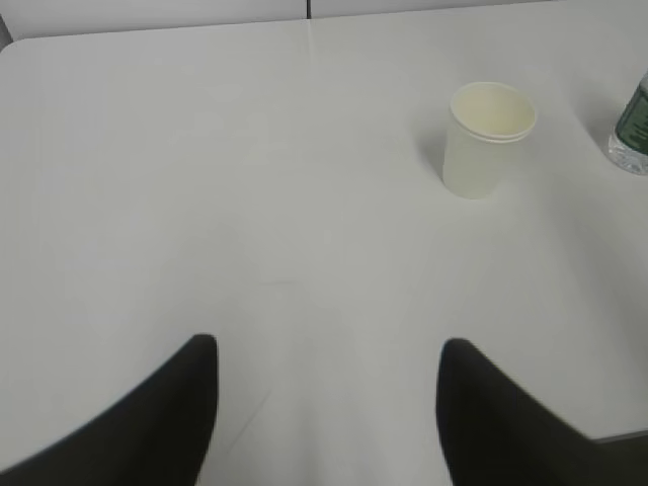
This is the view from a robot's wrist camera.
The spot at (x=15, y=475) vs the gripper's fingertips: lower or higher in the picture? Lower.
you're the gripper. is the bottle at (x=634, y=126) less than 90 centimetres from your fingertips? Yes.
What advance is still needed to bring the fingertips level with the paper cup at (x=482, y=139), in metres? 0.287 metres.
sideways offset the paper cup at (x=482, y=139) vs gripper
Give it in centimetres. 11.9 centimetres to the right.
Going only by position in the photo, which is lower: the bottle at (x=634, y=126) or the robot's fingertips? The robot's fingertips.
